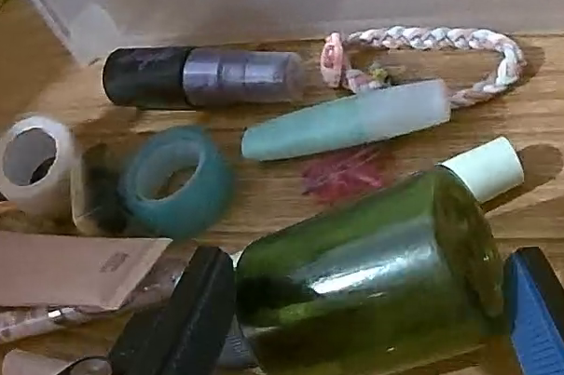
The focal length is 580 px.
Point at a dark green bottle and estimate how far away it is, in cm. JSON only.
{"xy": [392, 280], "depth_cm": 10.9}
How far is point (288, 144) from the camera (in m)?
0.19
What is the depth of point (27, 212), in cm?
20.1
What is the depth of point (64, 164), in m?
0.20
